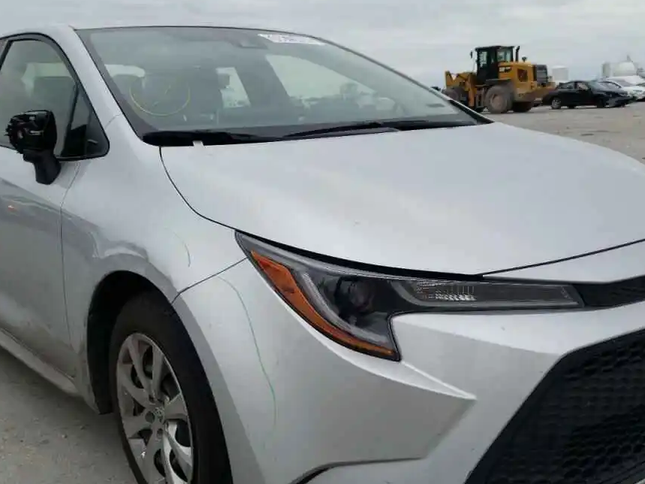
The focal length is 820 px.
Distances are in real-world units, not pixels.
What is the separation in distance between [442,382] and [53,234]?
5.01ft

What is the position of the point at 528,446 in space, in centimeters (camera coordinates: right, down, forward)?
(47, 47, 186)

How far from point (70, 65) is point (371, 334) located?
1.68m

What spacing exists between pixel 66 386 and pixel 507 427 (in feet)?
5.63

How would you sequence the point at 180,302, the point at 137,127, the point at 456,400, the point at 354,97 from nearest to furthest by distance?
the point at 456,400, the point at 180,302, the point at 137,127, the point at 354,97

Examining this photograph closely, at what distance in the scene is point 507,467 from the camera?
1868 millimetres

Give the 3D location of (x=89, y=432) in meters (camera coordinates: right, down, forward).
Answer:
(-0.92, 0.75, 3.19)

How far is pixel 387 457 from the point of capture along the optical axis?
73.1 inches

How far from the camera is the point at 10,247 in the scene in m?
3.06

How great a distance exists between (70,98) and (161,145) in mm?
607

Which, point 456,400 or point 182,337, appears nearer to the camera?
point 456,400

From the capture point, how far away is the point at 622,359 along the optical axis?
191cm

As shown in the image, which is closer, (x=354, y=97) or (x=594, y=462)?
(x=594, y=462)

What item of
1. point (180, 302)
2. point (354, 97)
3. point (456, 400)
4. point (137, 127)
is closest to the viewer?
point (456, 400)

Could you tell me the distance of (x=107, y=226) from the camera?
7.99ft

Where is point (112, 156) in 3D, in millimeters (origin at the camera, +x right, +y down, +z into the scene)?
(-650, -263, 2545)

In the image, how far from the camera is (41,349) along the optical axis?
9.91ft

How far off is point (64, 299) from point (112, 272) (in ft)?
1.29

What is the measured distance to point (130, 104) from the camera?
2669 mm

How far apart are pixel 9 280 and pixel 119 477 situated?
884mm

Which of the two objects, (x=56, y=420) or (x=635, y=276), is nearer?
(x=635, y=276)

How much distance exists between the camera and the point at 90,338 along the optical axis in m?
2.60

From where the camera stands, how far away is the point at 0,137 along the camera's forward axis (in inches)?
133
